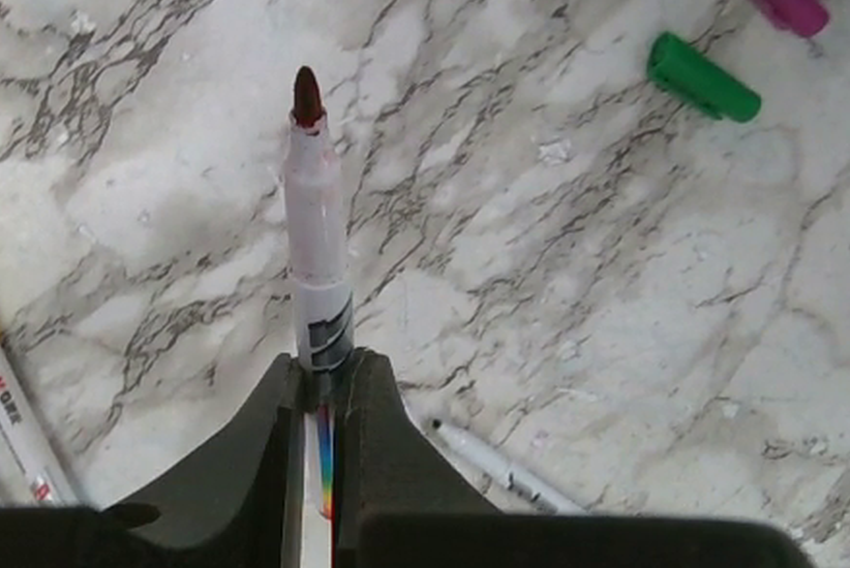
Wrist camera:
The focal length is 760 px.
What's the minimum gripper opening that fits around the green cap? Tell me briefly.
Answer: roughly 1.4 centimetres
